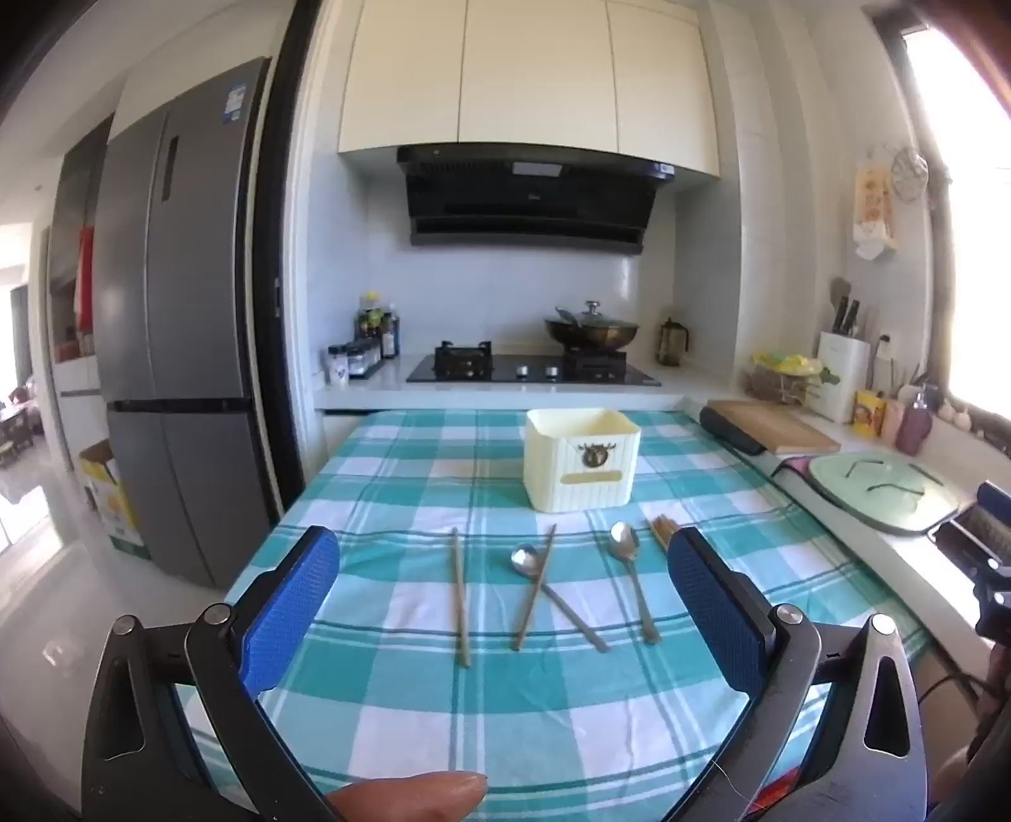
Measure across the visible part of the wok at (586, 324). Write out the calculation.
Physical span ~ 30.0 cm
Opposite edges: (545, 321), (638, 328)
Span in the image = sqrt((638 - 545)**2 + (328 - 321)**2) = 93 px
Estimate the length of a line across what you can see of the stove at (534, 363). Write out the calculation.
Physical span ~ 69.8 cm
Opposite edges: (422, 361), (628, 365)
Span in the image = sqrt((628 - 422)**2 + (365 - 361)**2) = 206 px
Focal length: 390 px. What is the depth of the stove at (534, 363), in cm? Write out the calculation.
Depth = focal length * physical span / span in the image = 390 * 69.8 / 206 = 132.1 cm
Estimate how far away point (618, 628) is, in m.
0.351
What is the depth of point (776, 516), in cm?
52.3
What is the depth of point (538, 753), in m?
0.219
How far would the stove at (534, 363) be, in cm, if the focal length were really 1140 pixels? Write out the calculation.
Depth = focal length * physical span / span in the image = 1140 * 69.8 / 206 = 386.3 cm
